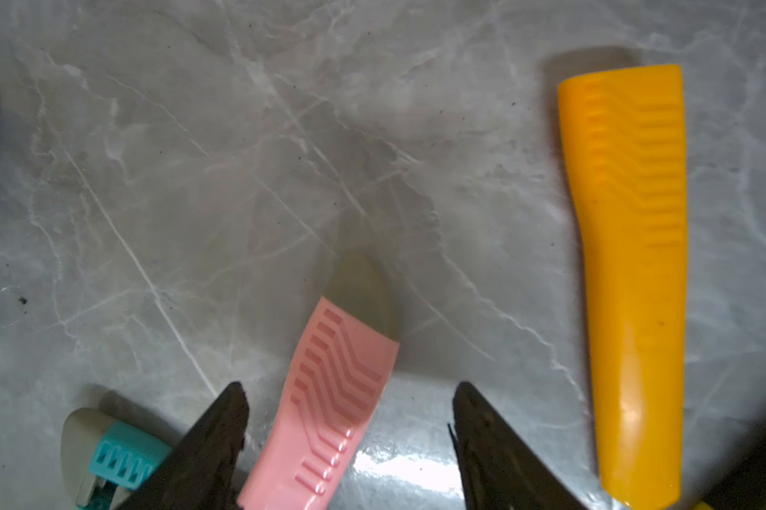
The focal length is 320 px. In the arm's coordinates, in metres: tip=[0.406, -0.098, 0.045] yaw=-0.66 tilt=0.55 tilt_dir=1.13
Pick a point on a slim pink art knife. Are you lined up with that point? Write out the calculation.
Slim pink art knife: pixel (328, 399)
Going straight down, the gripper lands at: (354, 380)
Offset right in the image ≈ -0.010 m
Offset up in the image ≈ -0.007 m
Image right, in the arm's axes = (cos(yaw), sin(yaw)) = (cos(-0.66), sin(-0.66)) = (0.790, -0.613)
Image up, in the arm's axes = (-sin(yaw), cos(yaw)) = (0.613, 0.790)
Move = offset right × image right + offset up × image up = -0.010 × (0.790, -0.613) + (-0.007) × (0.613, 0.790) = (-0.012, 0.001) m
Goal = tip + move = (0.406, -0.098) + (-0.012, 0.001) = (0.394, -0.097) m
Length of the move = √((-0.012)² + 0.001²) = 0.012 m
Lined up (within 0.02 m)? 0.012 < 0.02, so yes
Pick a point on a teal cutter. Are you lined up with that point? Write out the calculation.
Teal cutter: pixel (117, 453)
Going straight down, the gripper lands at: (354, 380)
Offset right in the image ≈ -0.098 m
Offset up in the image ≈ -0.034 m
Image right, in the arm's axes = (cos(yaw), sin(yaw)) = (cos(-0.66), sin(-0.66)) = (0.790, -0.613)
Image up, in the arm's axes = (-sin(yaw), cos(yaw)) = (0.613, 0.790)
Move = offset right × image right + offset up × image up = -0.098 × (0.790, -0.613) + (-0.034) × (0.613, 0.790) = (-0.098, 0.033) m
Goal = tip + move = (0.406, -0.098) + (-0.098, 0.033) = (0.308, -0.065) m
Length of the move = √((-0.098)² + 0.033²) = 0.103 m
Lined up (within 0.02 m)? 0.103 ≥ 0.02, so no
